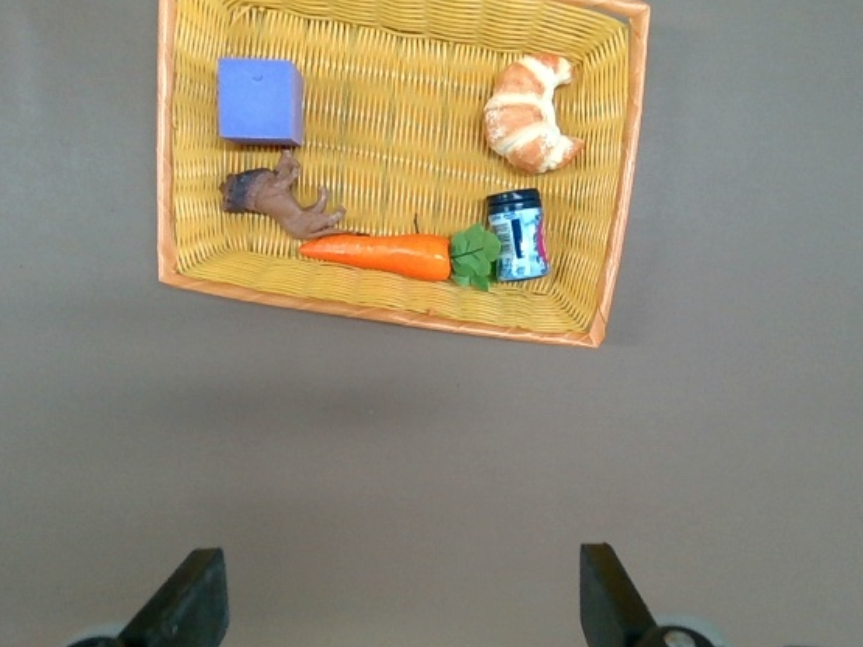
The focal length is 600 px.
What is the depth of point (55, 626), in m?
0.643
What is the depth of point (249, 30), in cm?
53.6
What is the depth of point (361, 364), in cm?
59.6
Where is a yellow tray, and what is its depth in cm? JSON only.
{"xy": [613, 162], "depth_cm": 52.1}
